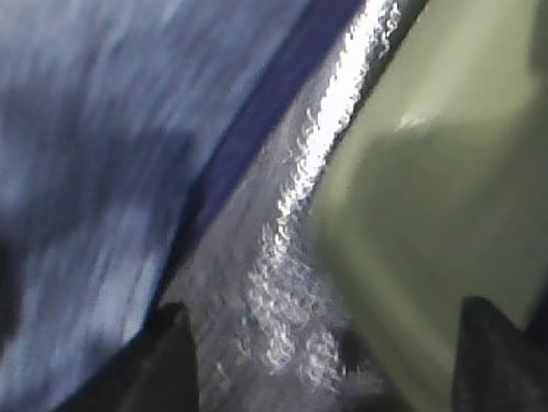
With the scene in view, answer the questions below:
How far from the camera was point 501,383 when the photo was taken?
0.304 feet

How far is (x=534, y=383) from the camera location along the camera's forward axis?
0.294ft

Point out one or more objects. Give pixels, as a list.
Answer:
- lunch box (497, 125)

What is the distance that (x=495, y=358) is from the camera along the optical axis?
0.317 feet

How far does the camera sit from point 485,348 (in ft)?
0.330
